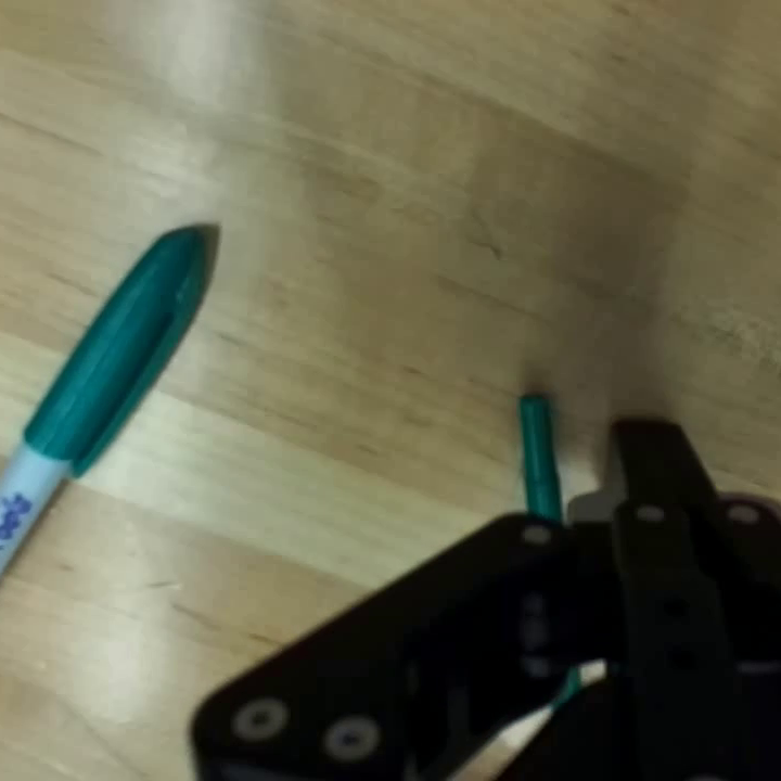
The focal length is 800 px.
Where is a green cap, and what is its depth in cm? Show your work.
Position in the image: (133, 334)
Edges: (50, 457), (205, 233)
Size in pixels = √((205 − 50)² + (457 − 233)²) = 272 px
Actual size ≈ 5.4 cm
Depth = focal length × actual size / size in pixels = 800 × 5.4 / 272 = 15.9 cm
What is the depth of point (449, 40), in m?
0.146
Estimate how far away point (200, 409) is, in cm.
16.5
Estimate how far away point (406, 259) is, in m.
0.157
